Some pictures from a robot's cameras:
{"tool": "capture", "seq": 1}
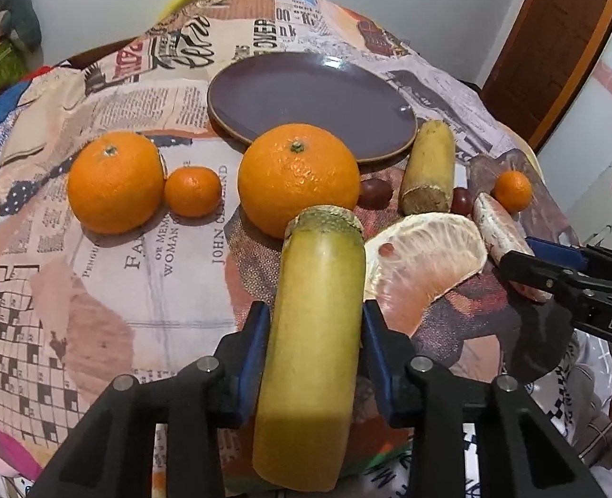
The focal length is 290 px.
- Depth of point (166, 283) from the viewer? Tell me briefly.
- Point (166, 283) appears at a camera distance of 133 mm.
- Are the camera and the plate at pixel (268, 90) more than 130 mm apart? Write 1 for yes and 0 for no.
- 1
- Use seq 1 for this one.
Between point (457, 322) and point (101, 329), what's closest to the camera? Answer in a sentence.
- Of point (457, 322) and point (101, 329), nearest the camera position is point (101, 329).
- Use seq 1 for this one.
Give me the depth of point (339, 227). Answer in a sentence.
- The estimated depth of point (339, 227) from the camera is 114 mm.
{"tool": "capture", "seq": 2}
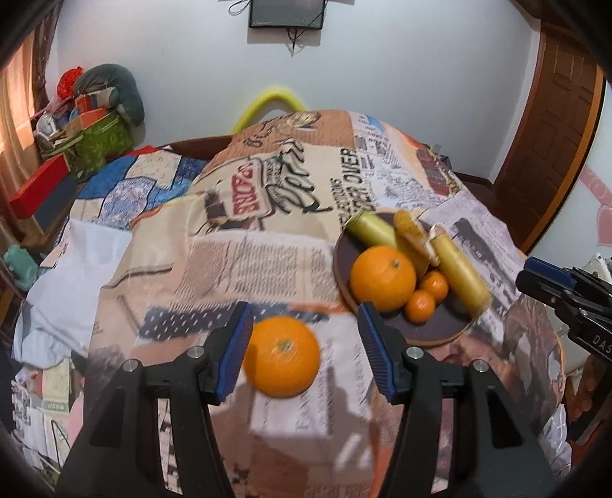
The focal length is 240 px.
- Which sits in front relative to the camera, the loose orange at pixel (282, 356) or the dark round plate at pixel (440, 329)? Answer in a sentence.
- Comparing how far the loose orange at pixel (282, 356) and the dark round plate at pixel (440, 329) are from the camera, the nearer is the loose orange.
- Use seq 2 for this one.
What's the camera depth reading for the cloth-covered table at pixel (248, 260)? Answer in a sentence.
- The cloth-covered table at pixel (248, 260) appears at a camera distance of 247 mm.
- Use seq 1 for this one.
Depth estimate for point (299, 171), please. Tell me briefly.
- Along the camera's viewing axis, point (299, 171) is 132 mm out.
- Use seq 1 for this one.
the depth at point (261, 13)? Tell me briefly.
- Point (261, 13) lies at roughly 437 mm from the camera.
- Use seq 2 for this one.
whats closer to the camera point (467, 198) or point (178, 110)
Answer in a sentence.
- Of point (467, 198) and point (178, 110), nearest the camera position is point (467, 198).
